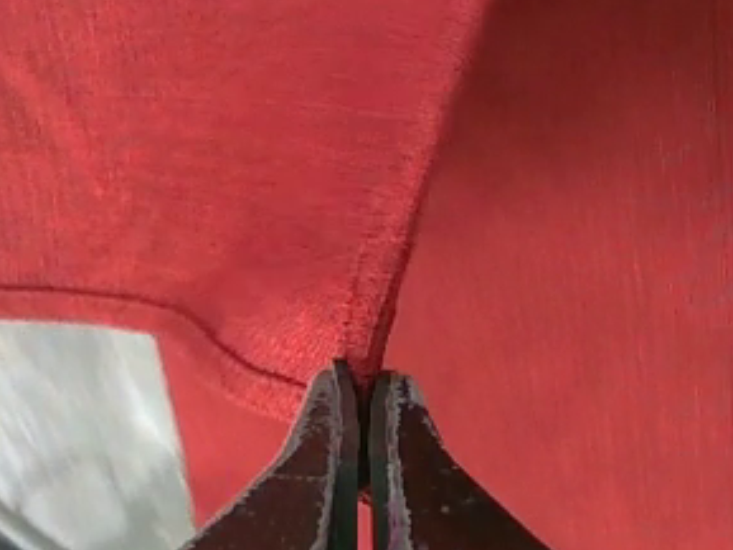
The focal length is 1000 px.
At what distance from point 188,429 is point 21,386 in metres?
0.170

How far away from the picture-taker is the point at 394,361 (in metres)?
0.303

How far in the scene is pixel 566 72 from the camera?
8.82 inches

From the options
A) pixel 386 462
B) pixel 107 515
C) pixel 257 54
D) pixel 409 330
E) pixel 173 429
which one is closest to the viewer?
pixel 386 462

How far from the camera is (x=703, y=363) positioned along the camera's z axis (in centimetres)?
22.8

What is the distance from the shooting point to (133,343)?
0.430 meters

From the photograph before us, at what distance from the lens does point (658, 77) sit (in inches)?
8.27

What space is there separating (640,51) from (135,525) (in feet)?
1.248

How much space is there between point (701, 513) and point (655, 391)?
34 millimetres

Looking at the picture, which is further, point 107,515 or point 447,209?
point 107,515

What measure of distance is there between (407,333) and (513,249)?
0.054 meters

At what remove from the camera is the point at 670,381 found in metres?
0.237

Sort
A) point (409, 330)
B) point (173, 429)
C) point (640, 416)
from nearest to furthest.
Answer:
point (640, 416)
point (409, 330)
point (173, 429)

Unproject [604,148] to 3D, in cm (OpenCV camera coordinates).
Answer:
(5.4, -2.9, 22.5)

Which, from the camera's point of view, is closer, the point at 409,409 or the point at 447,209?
the point at 409,409

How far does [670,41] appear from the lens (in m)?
0.205

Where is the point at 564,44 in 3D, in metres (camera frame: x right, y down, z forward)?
(0.045, -0.052, 0.222)

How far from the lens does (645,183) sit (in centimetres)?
22.1

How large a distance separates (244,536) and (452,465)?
27 millimetres

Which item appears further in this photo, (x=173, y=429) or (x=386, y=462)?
(x=173, y=429)

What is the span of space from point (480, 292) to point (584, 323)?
32 mm

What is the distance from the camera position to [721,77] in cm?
20.1

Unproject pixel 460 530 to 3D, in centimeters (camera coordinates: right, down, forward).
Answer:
(0.8, 2.2, 8.7)
